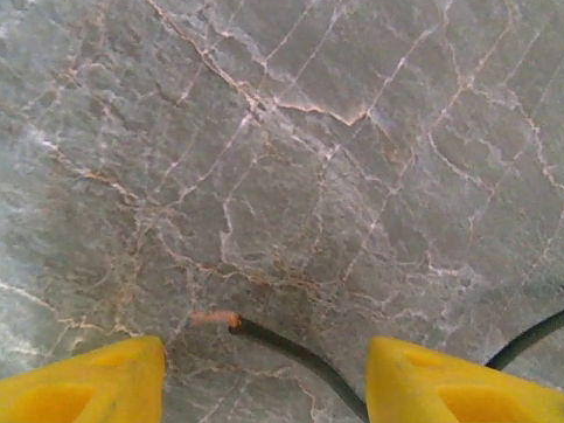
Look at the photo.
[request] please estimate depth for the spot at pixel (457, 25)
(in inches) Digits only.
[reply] 3.6
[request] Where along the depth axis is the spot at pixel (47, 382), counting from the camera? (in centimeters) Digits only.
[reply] 7.1
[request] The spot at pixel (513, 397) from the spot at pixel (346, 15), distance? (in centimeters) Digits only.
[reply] 7.0
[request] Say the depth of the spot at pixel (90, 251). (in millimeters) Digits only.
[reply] 86
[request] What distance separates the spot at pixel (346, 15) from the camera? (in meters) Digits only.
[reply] 0.086
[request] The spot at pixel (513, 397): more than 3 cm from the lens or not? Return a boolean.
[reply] true
